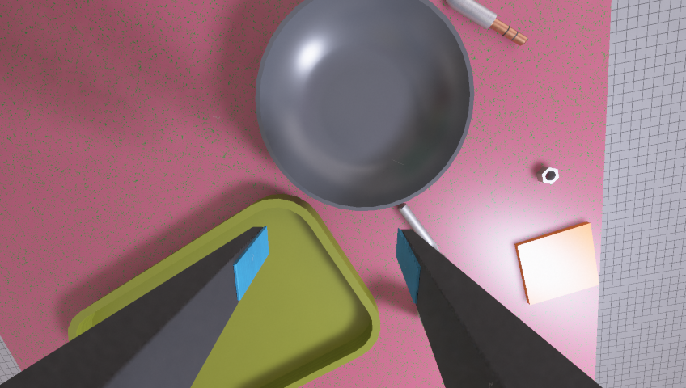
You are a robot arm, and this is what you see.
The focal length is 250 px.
Gripper-to-nut near (551, 176) alignment offset, please. [centimetres] Leave out the unit. Count right and down as positive.
Answer:
(18.2, -1.9)
Work out how far the tray near (279, 306) is from the camera's viewpoint. [centimetres] Leave out the unit.
Answer:
24.0
Work out how much the end effector should move sideways and vertically to point at the plug near (486, 18). [centimetres] Leave out the unit. Use signs: + is right and down.
Answer:
(10.8, -13.5)
At what distance from the camera does the bowl near (364, 99) appear, in centimetres? Leave out the unit.
Answer:
19.7
Between the drill bit near (416, 225) and the spot at pixel (83, 297), which sits closer to the tool tip?
Answer:
drill bit near (416, 225)
Can you tell me the distance from the gripper's fingers to the tile near (557, 263), in centimetres? Leave out the unit.
Answer:
22.8
relative position of the spot at pixel (302, 156) wrt fingertips in gripper coords
[centimetres] Leave out the unit. Positive means right and down and forward.
Answer:
(-2.7, -3.7, 7.3)
